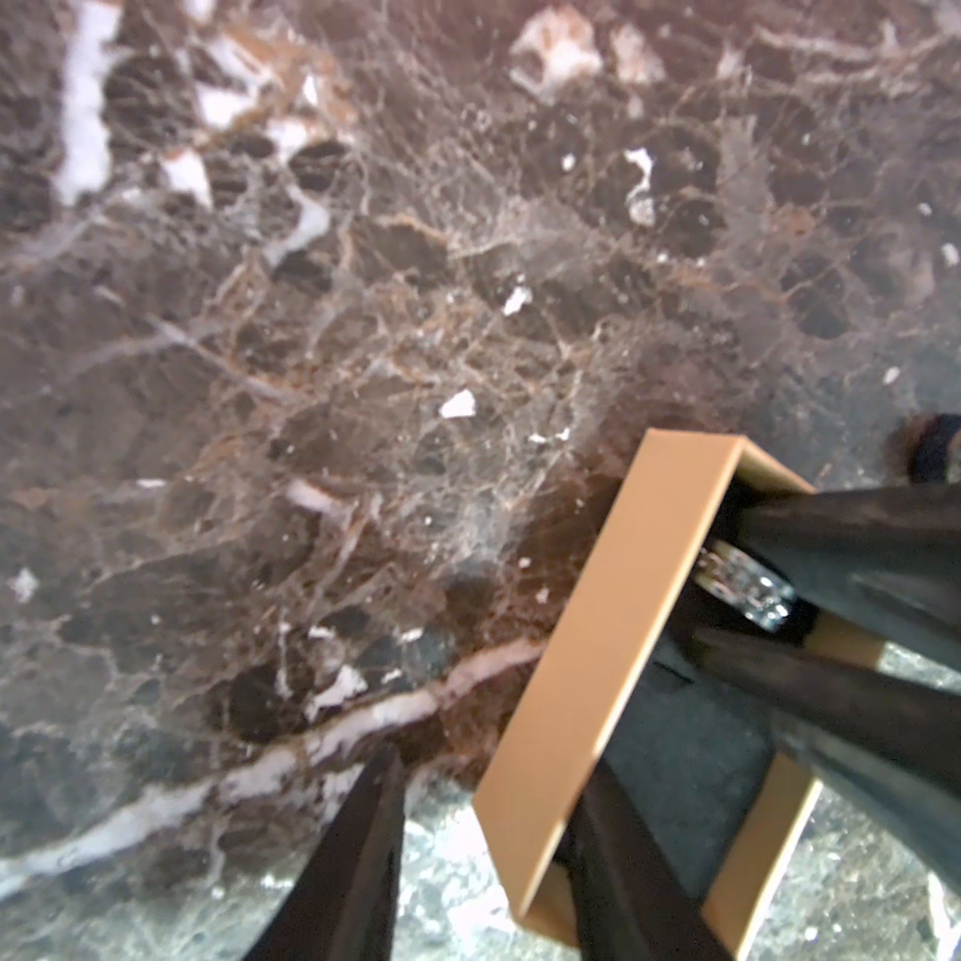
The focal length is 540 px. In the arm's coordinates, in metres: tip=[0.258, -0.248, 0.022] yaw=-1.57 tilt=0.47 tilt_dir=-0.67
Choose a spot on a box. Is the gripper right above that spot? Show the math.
Box: at (623, 616)
Where the gripper would land: (466, 743)
Error right in the image ≈ 0.022 m
Error up in the image ≈ 0.028 m
Image right, in the arm's axes = (cos(yaw), sin(yaw)) = (cos(-1.57), sin(-1.57)) = (0.001, -1.000)
Image up, in the arm's axes = (-sin(yaw), cos(yaw)) = (1.000, 0.001)
Move = error right × image right + error up × image up = 0.022 × (0.001, -1.000) + 0.028 × (1.000, 0.001) = (0.028, -0.022) m
New position = tip + move = (0.258, -0.248) + (0.028, -0.022) = (0.286, -0.270) m
Distance to move = √(0.028² + (-0.022)²) = 0.036 m
Lined up (within 0.02 m)? 0.036 ≥ 0.02, so no
